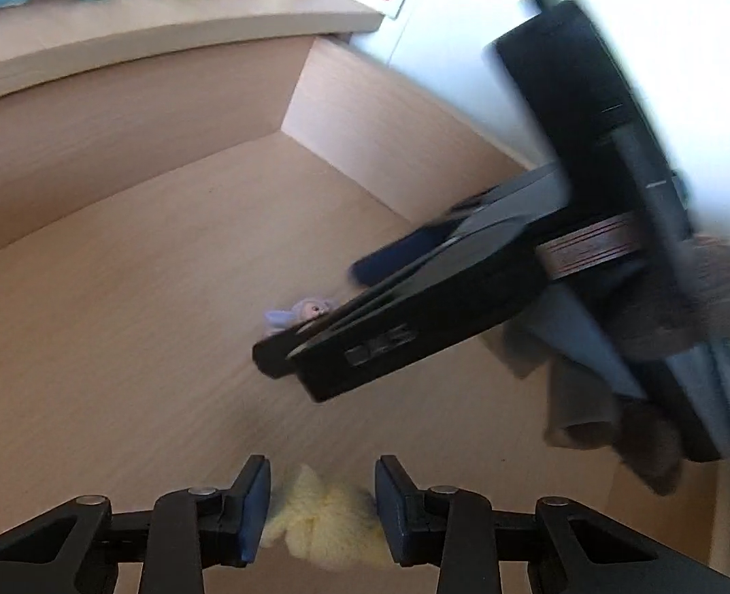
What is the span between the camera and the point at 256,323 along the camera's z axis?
26.0cm

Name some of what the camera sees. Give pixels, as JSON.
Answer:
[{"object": "fluffy yellow toy", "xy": [318, 526]}, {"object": "grey cloth", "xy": [582, 399]}, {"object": "purple bunny toy", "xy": [300, 310]}]

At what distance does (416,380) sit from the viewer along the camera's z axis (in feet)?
0.91

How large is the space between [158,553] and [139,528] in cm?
1.6

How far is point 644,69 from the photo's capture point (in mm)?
286

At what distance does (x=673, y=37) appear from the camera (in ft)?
0.86

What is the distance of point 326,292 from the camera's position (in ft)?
0.97

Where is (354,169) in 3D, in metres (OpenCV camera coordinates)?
(-0.008, -0.096, 0.386)

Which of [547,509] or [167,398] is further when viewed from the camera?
[167,398]

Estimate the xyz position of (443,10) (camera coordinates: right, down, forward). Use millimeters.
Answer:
(59, -211, 338)

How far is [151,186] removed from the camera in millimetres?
298

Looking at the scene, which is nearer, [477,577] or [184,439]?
[477,577]

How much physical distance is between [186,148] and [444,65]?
0.20 metres

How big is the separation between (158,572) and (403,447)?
188 millimetres

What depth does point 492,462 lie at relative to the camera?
0.26 meters

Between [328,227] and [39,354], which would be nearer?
[39,354]

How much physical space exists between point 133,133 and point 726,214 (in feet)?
1.24

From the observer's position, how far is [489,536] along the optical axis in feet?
0.27
